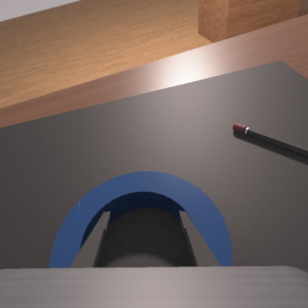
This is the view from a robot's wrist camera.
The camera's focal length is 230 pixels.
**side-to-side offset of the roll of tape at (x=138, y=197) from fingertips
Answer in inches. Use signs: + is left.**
+0.2

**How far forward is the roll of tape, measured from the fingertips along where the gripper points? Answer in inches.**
1.1

